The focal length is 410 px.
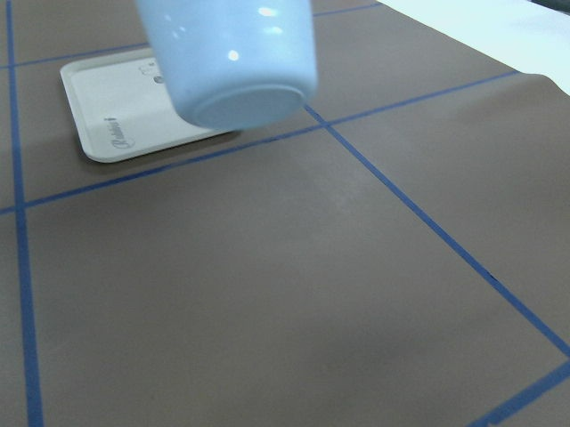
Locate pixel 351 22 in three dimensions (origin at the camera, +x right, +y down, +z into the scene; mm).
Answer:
(141, -412, 893)

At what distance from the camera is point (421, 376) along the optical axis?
325 mm

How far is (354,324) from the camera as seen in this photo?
1.175ft

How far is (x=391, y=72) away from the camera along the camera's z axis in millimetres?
718

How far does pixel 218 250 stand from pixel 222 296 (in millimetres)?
57

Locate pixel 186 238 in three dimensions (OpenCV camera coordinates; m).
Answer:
(-0.104, 0.028, 0.429)

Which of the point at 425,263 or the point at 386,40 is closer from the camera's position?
the point at 425,263

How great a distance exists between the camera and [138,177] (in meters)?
0.500

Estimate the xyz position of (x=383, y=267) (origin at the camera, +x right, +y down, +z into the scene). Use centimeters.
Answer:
(9.6, 5.4, 40.5)

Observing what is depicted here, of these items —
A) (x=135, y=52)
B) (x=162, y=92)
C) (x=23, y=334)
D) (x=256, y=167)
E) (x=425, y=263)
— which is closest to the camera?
(x=23, y=334)

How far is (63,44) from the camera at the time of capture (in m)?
0.792

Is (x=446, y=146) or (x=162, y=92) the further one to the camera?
(x=162, y=92)

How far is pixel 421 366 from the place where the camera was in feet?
1.087

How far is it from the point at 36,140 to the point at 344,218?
0.428m

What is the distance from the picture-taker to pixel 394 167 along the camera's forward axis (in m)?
0.521

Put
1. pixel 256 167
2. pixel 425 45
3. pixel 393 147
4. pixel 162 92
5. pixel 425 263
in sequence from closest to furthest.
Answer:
pixel 425 263 < pixel 256 167 < pixel 393 147 < pixel 162 92 < pixel 425 45

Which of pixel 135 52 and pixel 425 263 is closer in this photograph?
pixel 425 263

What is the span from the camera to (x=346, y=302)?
375 mm

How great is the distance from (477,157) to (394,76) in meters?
0.241

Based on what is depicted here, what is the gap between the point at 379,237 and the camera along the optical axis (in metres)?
0.433

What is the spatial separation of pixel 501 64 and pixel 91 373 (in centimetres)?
79.7

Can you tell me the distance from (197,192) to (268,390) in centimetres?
24.8

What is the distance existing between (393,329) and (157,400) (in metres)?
0.199
